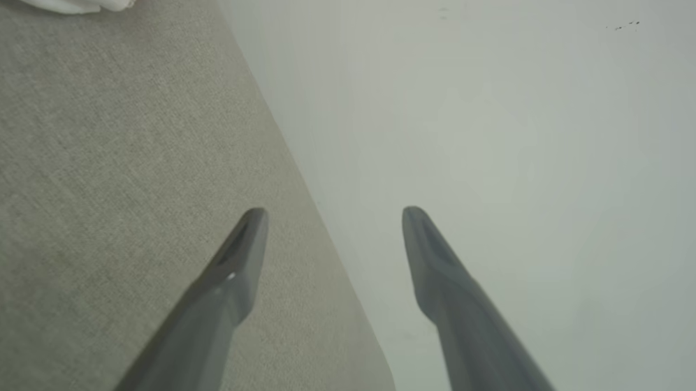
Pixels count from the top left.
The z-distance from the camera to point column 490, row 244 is 0.74m.
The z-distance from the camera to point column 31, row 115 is 0.15m.
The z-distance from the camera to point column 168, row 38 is 0.25m.
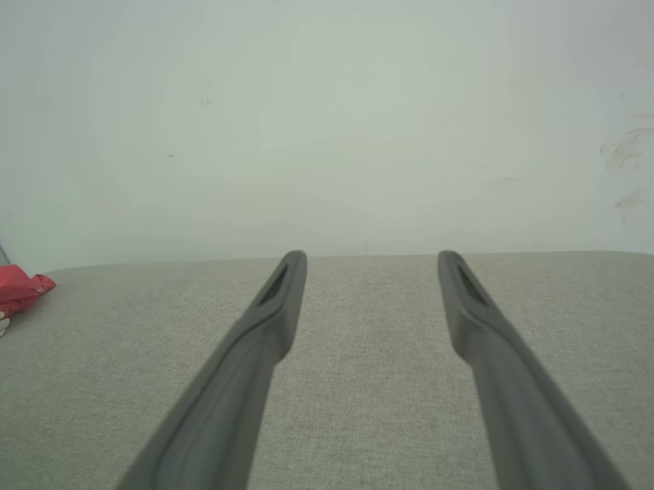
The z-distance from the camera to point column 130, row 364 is 0.34m.
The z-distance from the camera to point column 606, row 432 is 0.20m.
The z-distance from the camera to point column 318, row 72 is 0.57m.
